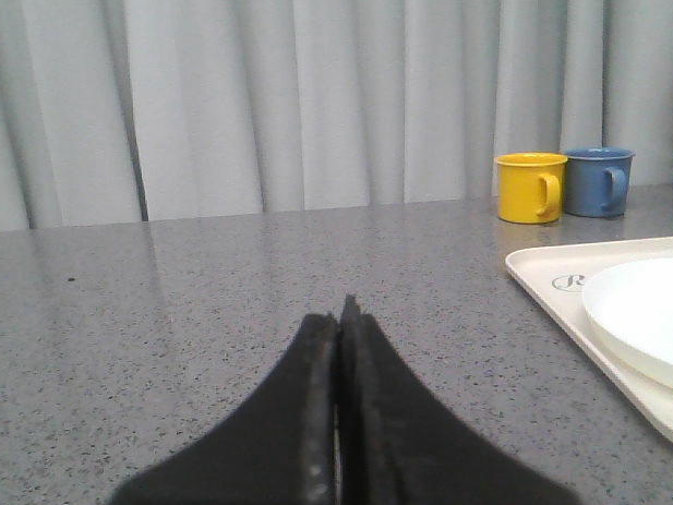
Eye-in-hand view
What distance is the surface at [524, 375] from the camera at? -> 30.9 cm
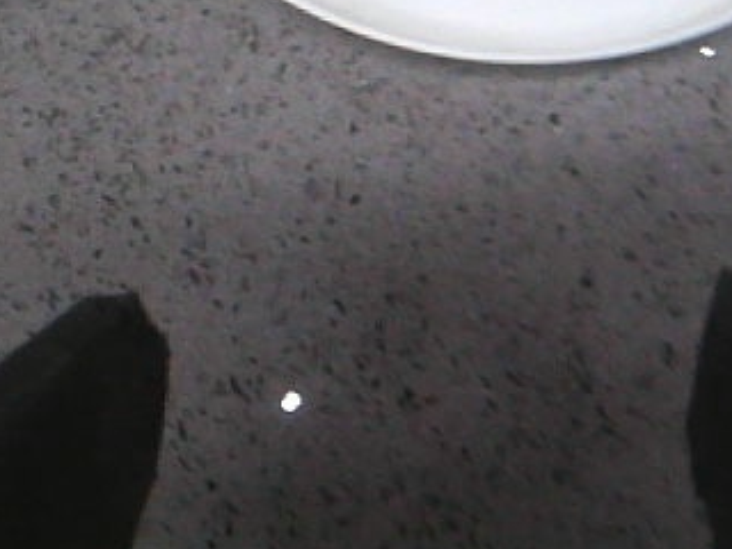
What distance is the surface at [438, 456] from the camera at? -> 21.2 cm
